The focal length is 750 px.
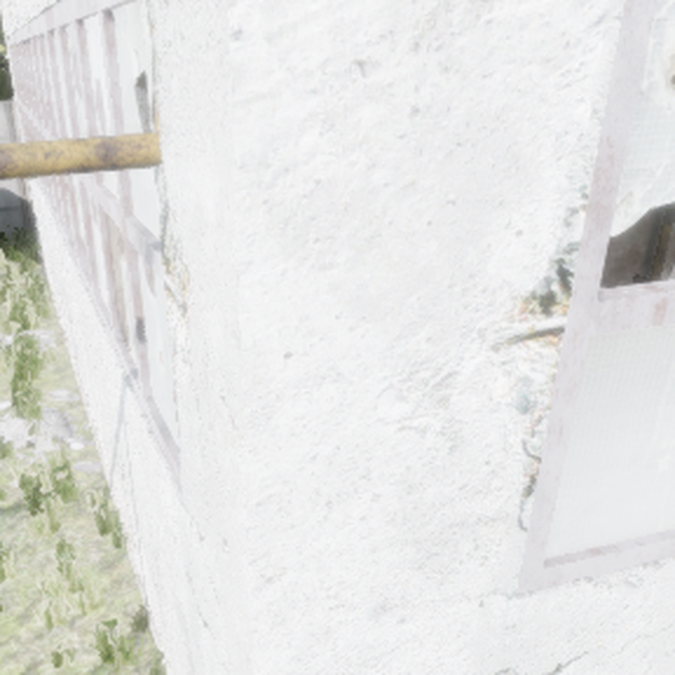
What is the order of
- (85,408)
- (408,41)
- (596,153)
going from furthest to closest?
(85,408) → (596,153) → (408,41)

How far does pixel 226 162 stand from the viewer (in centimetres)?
225

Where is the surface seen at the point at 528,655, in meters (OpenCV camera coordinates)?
(0.88, 1.48, 3.43)

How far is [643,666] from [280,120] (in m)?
3.25

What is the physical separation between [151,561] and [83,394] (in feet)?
19.8

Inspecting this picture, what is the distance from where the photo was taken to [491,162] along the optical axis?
2512 millimetres

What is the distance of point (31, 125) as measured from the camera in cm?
1375

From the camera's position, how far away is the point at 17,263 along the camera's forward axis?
1973cm

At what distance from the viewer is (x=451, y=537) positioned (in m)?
2.98

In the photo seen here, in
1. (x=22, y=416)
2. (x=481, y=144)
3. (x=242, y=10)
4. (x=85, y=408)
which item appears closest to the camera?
(x=242, y=10)

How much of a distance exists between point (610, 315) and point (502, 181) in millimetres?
754

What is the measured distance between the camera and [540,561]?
3.29 metres

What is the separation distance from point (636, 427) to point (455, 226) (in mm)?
9044

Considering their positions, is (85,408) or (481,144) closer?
(481,144)

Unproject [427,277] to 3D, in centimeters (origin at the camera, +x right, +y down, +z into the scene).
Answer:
(27, -17, 255)

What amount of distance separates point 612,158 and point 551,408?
0.89 meters

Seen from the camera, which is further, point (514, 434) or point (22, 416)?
point (22, 416)

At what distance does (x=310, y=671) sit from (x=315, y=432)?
3.64 ft

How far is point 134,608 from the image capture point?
273 inches

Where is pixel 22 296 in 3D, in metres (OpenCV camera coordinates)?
(-6.66, -0.85, 15.42)

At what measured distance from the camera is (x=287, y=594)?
108 inches

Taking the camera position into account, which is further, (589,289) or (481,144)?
(589,289)

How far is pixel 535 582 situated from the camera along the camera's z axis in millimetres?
3325
